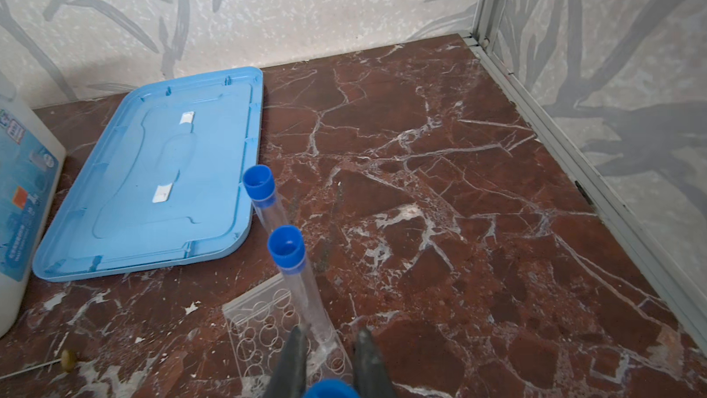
1. Assuming the blue cap near (x=259, y=182) stays put, should the blue lid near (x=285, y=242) be carried down or up in the picture to reach it?
up
2. The gripper's maximum opening is 3.6 cm. Is the blue lid narrow enough to go between the fingers?
yes
